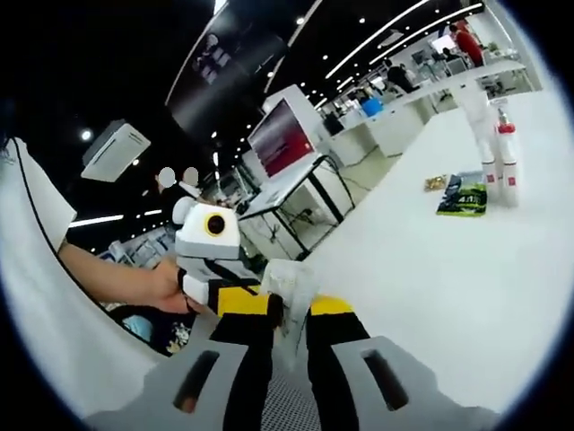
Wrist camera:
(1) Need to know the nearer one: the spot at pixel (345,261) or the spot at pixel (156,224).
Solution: spot at pixel (345,261)
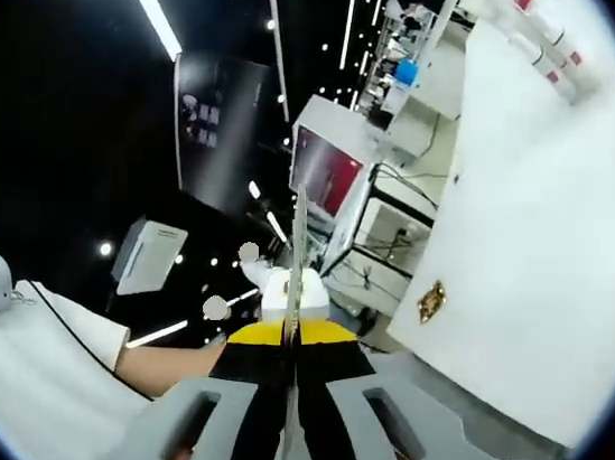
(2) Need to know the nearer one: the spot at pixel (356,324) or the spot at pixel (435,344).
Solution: spot at pixel (435,344)
